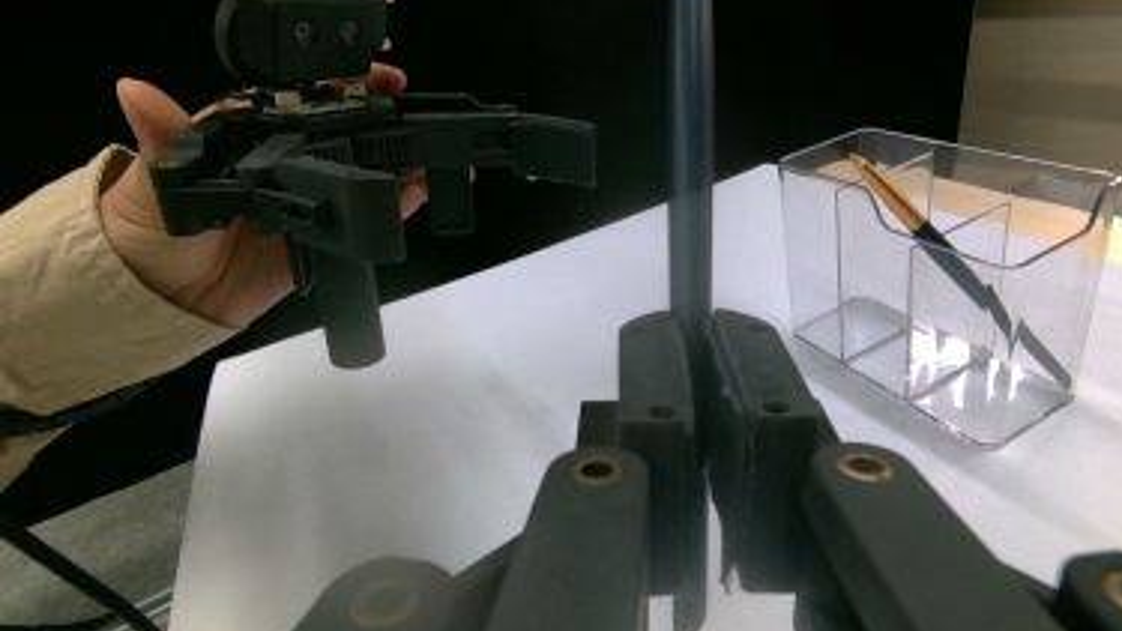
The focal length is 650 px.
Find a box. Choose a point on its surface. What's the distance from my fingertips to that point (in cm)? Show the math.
Where the fingertips would meet: at (685, 366), depth ≈ 11.2 cm
Box: at (943, 306), depth ≈ 25.3 cm
Ahead = object depth − fingertip depth = 25.3 − 11.2 = 14.1 cm
Right of the fingertips ≈ 11.2 cm
Down from the fingertips ≈ -1.5 cm
Distance = √(ahead² + right² + down²) = √(14.1² + 11.2² + (-1.5)²) = 18.1 cm
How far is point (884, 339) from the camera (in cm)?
29.2
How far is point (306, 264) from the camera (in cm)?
23.7
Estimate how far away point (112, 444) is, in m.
1.253
